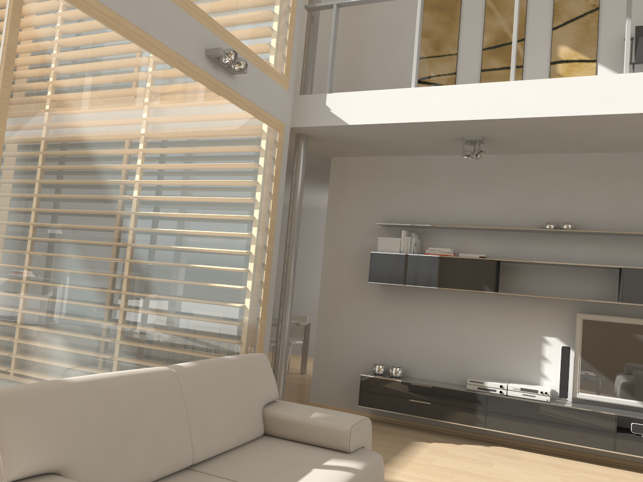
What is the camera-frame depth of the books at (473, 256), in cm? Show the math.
Edge pixels: (458, 255), (485, 256)
Actual span across the line of sight ≈ 25.5 cm
Span in pixels = √((485 - 458)² + (256 - 255)²) = 27 px
Focal length ≈ 560 px
Depth = focal length × actual span / span in pixels = 560 × 25.5 / 27 = 528.9 cm
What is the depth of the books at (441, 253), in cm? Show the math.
Edge pixels: (425, 251), (455, 254)
Actual span across the line of sight ≈ 29.2 cm
Span in pixels = √((455 - 425)² + (254 - 251)²) = 30 px
Depth = focal length × actual span / span in pixels = 560 × 29.2 / 30 = 545.1 cm
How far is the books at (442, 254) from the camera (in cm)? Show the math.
Edge pixels: (424, 253), (456, 254)
Actual span across the line of sight ≈ 30.5 cm
Span in pixels = √((456 - 424)² + (254 - 253)²) = 32 px
Depth = focal length × actual span / span in pixels = 560 × 30.5 / 32 = 533.8 cm
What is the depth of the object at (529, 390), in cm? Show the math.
Edge pixels: (507, 387), (550, 392)
Actual span across the line of sight ≈ 38.3 cm
Span in pixels = √((550 - 507)² + (392 - 387)²) = 43 px
Depth = focal length × actual span / span in pixels = 560 × 38.3 / 43 = 498.8 cm
